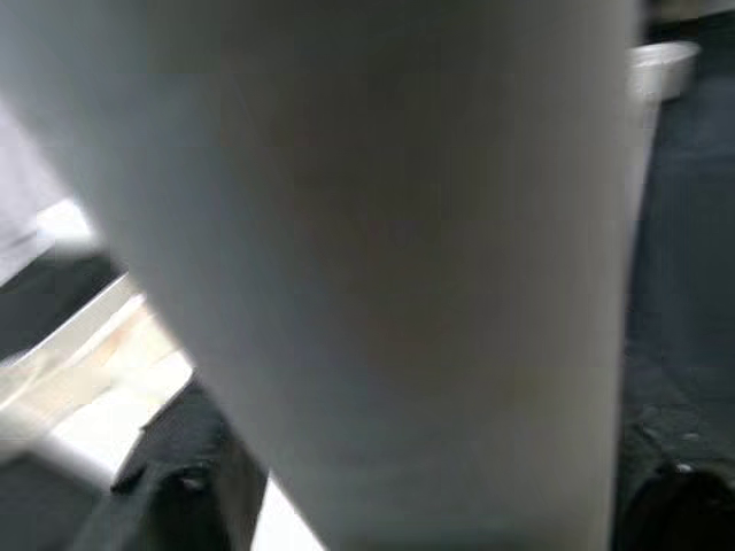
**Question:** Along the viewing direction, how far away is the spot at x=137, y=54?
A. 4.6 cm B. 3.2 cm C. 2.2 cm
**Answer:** A

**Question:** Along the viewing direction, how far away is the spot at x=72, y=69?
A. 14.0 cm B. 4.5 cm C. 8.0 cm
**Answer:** B

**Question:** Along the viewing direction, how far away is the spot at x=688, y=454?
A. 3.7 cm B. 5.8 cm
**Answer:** B

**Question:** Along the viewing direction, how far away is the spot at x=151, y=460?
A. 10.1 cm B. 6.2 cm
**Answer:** B

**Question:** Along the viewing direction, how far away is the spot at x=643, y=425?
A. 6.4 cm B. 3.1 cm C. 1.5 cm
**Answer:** A

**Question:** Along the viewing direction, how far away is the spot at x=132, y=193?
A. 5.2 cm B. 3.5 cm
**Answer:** A

